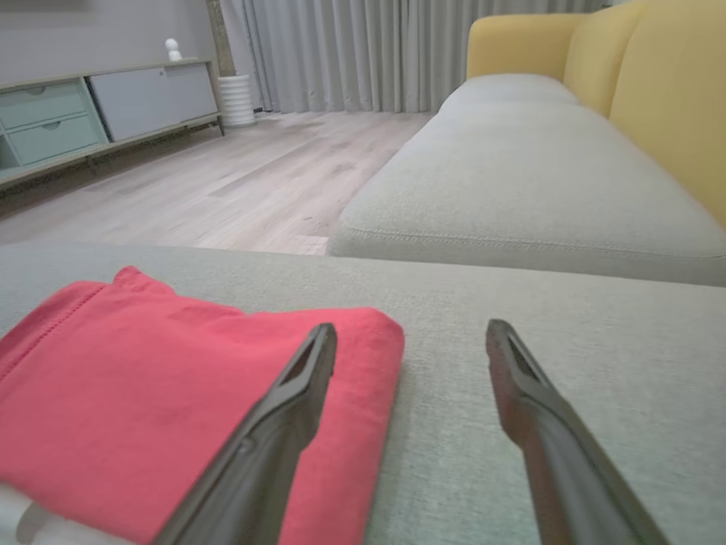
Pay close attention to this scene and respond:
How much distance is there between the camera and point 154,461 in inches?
5.72

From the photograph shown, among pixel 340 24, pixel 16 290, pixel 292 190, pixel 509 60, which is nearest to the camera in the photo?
pixel 16 290

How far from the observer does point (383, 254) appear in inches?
20.09

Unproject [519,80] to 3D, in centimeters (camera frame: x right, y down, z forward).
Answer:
(80.9, -99.2, 192.1)

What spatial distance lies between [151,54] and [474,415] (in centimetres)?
326.6

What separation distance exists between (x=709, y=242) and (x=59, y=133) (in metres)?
2.429

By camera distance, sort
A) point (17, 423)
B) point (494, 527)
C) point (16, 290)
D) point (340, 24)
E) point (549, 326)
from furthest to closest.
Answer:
point (340, 24)
point (16, 290)
point (549, 326)
point (17, 423)
point (494, 527)

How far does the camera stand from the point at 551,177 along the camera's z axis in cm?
54.9

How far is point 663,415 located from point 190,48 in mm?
3578

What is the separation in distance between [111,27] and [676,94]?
9.612 ft

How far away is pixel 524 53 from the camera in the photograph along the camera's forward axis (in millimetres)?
2227

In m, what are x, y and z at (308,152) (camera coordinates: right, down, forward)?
(-0.320, -0.710, 2.350)

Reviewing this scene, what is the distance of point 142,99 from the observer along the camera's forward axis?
2.277 metres

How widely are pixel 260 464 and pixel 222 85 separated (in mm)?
3398

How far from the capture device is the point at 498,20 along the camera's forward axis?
2266 mm

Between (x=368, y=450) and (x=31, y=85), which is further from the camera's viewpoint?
(x=31, y=85)

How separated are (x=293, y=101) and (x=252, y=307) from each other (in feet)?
12.686

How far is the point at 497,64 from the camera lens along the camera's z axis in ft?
7.624

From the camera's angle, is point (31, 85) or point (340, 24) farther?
point (340, 24)

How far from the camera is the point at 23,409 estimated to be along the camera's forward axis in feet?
0.562

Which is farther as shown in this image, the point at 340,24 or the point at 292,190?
the point at 340,24

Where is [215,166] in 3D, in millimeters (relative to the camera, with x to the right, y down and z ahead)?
(-803, -579, 2214)

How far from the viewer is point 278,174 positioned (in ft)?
6.496
